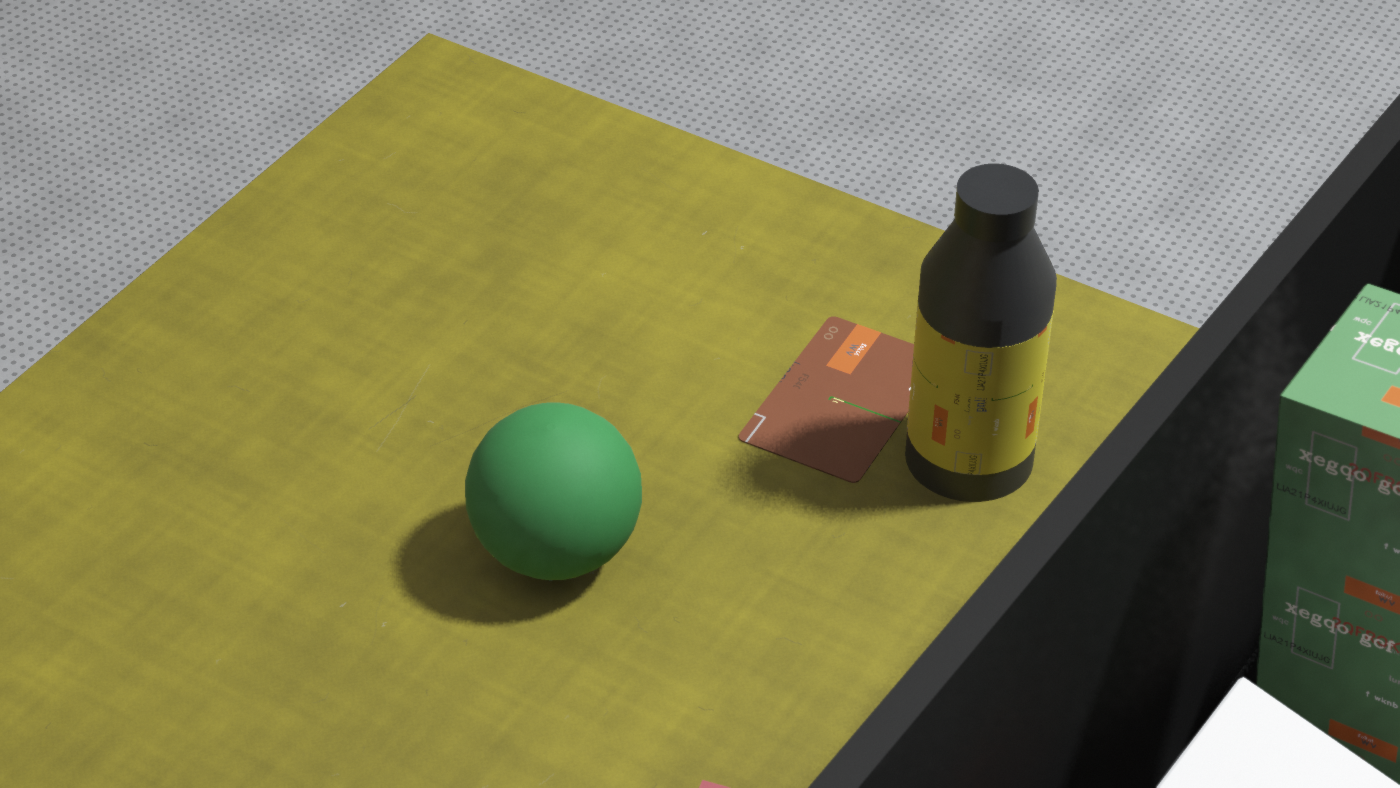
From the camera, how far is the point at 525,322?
1152 millimetres

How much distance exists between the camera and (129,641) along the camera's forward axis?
3.340 ft

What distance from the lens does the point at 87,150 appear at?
98.93 inches

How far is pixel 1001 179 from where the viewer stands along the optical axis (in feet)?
3.301

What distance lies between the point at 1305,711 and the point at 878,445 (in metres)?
0.265

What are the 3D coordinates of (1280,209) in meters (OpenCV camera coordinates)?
(0.523, -0.166, 2.466)

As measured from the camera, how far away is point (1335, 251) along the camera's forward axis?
877 mm

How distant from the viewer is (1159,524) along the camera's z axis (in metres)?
0.831

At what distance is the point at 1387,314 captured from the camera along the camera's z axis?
82.4cm

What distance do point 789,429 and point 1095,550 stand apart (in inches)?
13.02

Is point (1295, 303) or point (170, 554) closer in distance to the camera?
point (1295, 303)

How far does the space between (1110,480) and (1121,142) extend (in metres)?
1.804

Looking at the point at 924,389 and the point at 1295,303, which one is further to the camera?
the point at 924,389

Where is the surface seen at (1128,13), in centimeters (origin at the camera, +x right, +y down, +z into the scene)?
(42.1, -37.3, 268.9)

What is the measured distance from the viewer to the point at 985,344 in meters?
1.020

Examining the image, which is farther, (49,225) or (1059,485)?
(49,225)

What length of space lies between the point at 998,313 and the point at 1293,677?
0.200 meters
